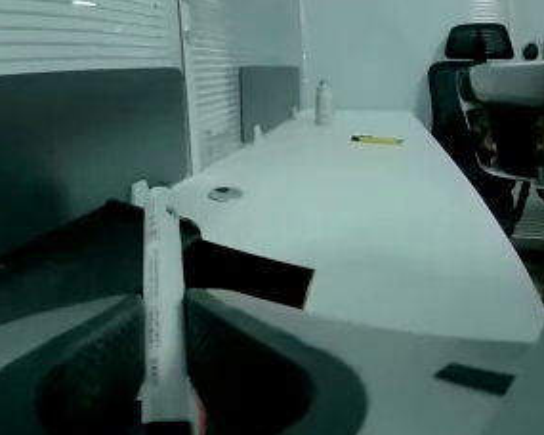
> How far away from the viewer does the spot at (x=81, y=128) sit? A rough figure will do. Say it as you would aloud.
Thirty centimetres.
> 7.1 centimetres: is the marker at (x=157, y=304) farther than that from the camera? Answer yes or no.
Yes.
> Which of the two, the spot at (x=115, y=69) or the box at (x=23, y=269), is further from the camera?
The spot at (x=115, y=69).
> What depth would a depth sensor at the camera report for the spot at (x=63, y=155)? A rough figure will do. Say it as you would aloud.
Twenty-nine centimetres.
